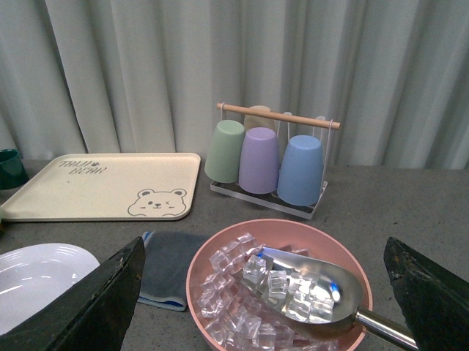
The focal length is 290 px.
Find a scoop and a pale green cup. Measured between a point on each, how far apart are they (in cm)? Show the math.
Scoop: pixel (344, 287), depth: about 30.6 cm
Pale green cup: pixel (222, 164), depth: about 56.2 cm
Gap across the image: about 20.0 cm
Depth gap = 56.2 - 30.6 = 25.6 cm
Distance = sqrt(gap across the image^2 + depth gap^2) = sqrt(20.0^2 + 25.6^2) = 32.5 cm
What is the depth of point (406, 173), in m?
0.720
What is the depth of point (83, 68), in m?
0.640
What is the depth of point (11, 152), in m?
0.697
